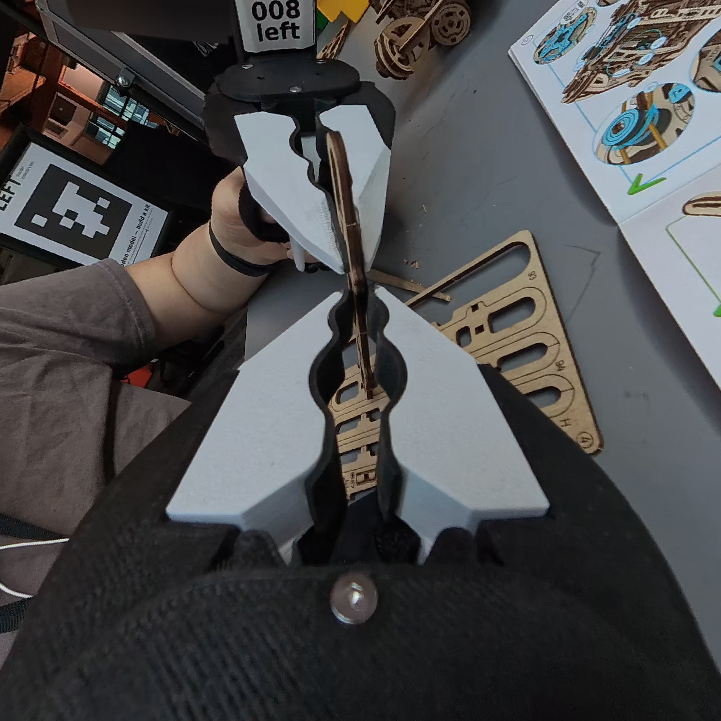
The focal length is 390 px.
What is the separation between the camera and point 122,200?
813 mm

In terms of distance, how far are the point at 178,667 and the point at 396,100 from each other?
363 mm

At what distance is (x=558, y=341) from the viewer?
134 mm

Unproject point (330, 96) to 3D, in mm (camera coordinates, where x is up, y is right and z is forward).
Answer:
(132, -15, 182)

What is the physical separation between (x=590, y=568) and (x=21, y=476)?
374mm

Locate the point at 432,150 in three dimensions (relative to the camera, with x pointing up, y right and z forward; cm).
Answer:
(13.7, 4.6, 23.9)

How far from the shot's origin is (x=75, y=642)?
5.3 centimetres

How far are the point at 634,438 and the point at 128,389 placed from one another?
41.6cm

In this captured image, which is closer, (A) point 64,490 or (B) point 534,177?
(B) point 534,177

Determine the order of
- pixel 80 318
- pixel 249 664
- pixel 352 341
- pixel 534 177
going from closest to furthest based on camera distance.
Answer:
1. pixel 249 664
2. pixel 534 177
3. pixel 352 341
4. pixel 80 318

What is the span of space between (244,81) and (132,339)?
30.3cm

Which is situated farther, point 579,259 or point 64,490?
point 64,490

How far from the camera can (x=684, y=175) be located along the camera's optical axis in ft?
0.389

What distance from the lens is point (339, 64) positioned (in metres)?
0.199

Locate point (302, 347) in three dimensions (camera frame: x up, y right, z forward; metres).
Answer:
(0.004, -0.015, 0.103)

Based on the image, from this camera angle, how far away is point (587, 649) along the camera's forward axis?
4.9cm

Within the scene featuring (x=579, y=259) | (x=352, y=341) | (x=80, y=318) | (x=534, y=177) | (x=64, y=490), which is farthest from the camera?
(x=80, y=318)

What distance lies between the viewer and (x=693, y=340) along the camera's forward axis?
101 millimetres

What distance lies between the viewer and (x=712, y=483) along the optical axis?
98mm

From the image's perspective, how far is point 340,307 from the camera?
0.120m

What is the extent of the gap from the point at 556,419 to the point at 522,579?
0.083 meters

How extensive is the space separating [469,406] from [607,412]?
6.2 centimetres
